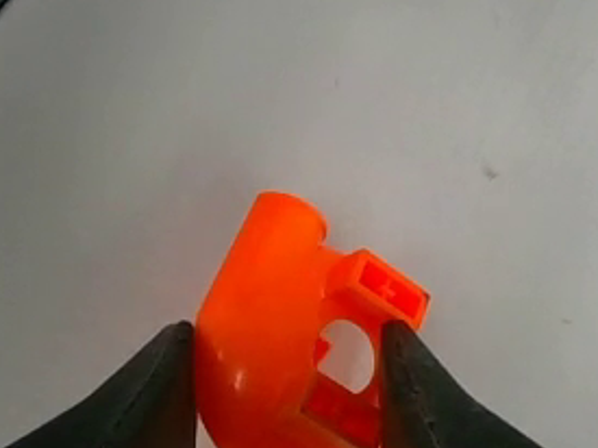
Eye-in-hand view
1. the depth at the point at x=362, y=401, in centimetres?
14.3cm.
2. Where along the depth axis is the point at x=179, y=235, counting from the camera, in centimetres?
19.1cm.
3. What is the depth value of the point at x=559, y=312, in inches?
8.2in.
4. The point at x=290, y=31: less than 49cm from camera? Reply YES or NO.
YES.
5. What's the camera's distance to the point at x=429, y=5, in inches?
8.7in.
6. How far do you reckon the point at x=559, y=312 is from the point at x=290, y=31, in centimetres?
9.5cm.
